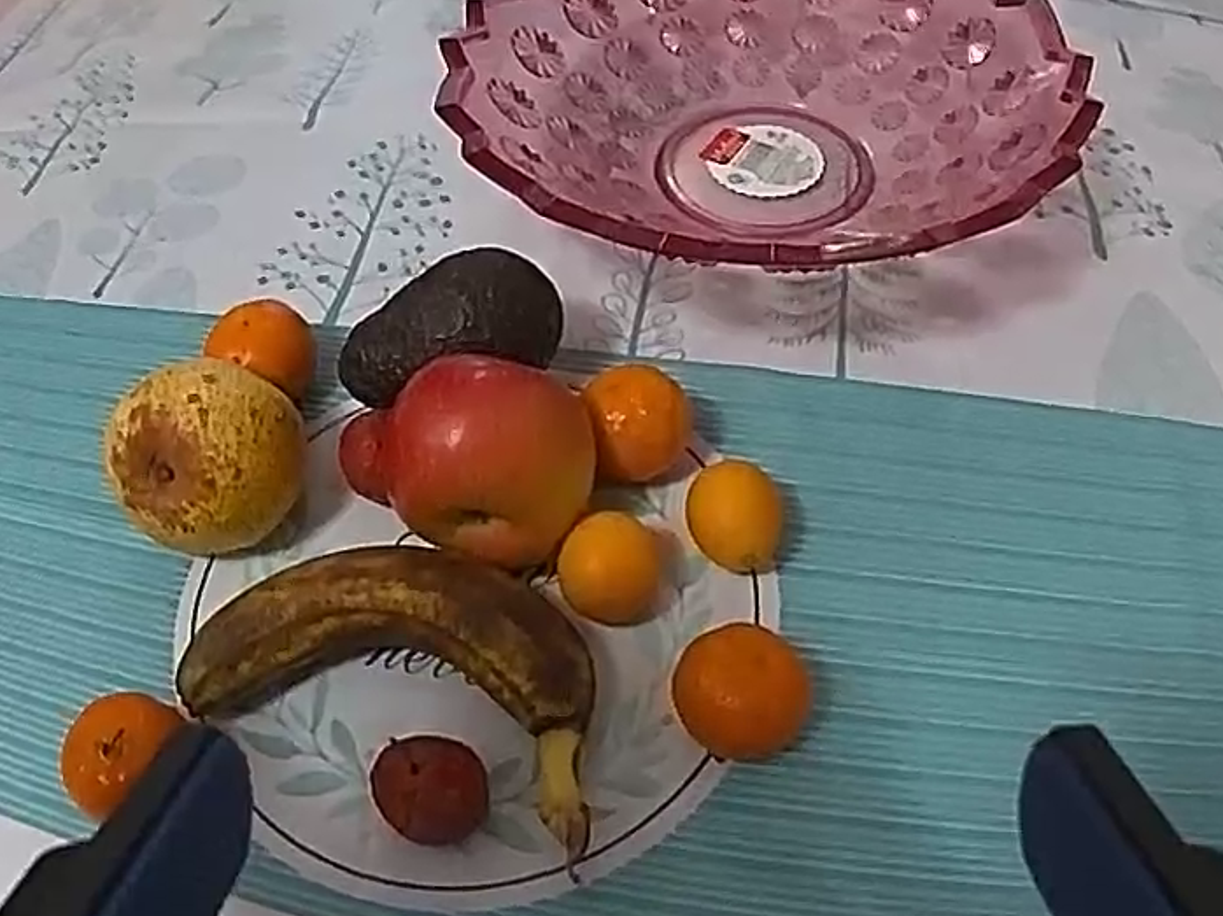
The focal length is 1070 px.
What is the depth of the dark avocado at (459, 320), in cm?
38.3
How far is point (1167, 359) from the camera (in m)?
0.394
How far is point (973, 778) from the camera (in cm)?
29.9
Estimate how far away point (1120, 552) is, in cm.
34.3
